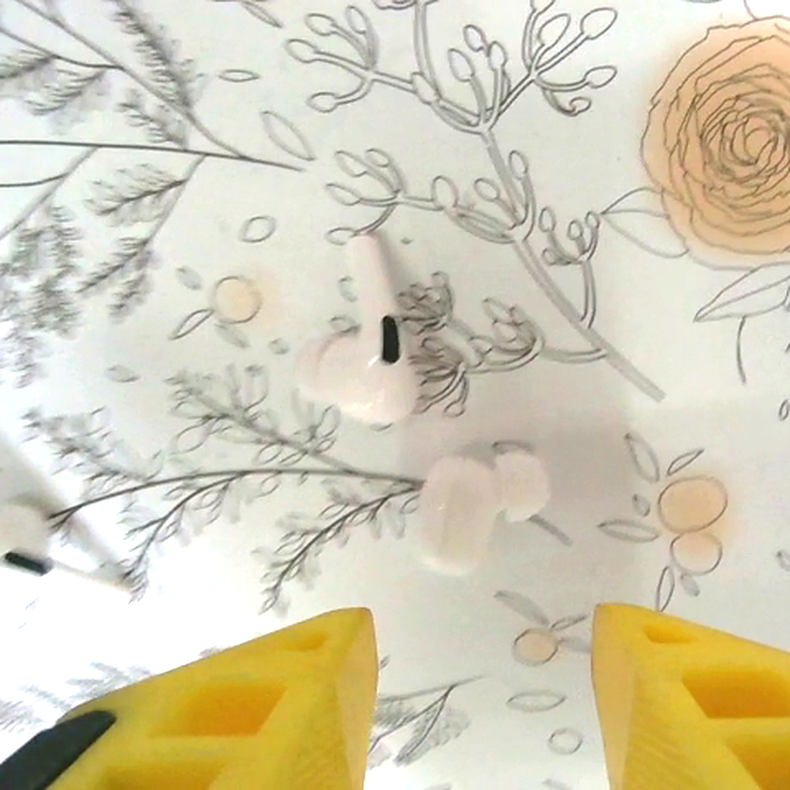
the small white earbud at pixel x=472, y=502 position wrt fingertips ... 0.2 centimeters to the left, 0.0 centimeters up, 3.4 centimeters forward
